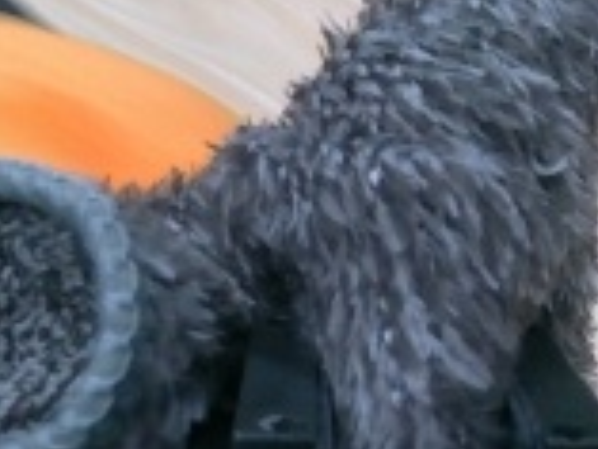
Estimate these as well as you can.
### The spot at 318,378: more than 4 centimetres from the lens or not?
yes

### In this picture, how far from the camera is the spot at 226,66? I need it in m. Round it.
~0.31 metres

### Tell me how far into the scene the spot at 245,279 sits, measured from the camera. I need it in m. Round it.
~0.09 metres

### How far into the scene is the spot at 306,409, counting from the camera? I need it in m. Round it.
~0.08 metres

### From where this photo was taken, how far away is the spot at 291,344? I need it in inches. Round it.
~3 inches

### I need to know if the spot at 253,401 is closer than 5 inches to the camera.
yes

